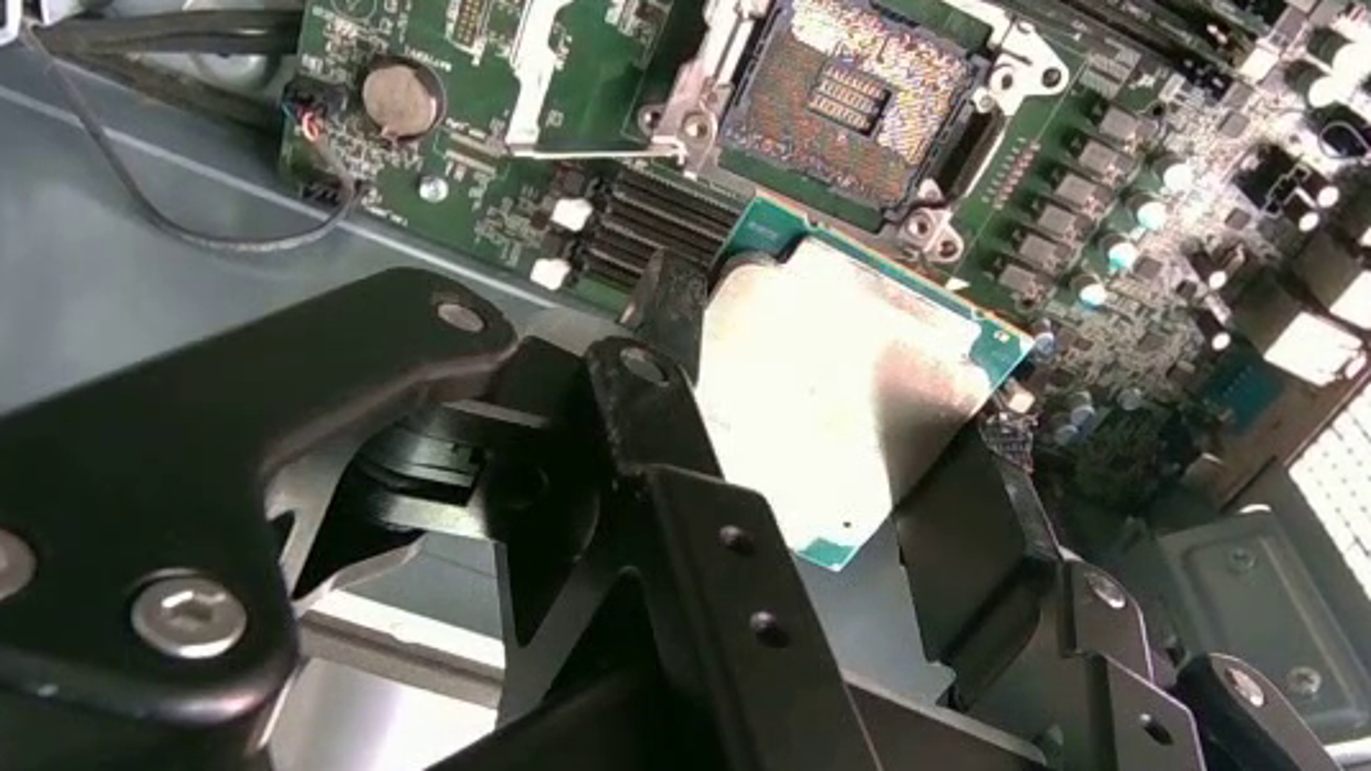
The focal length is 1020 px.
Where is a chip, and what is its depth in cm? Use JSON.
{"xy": [854, 96], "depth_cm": 27.7}
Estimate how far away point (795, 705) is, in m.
0.074
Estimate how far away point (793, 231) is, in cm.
13.4
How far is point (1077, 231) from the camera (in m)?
0.300
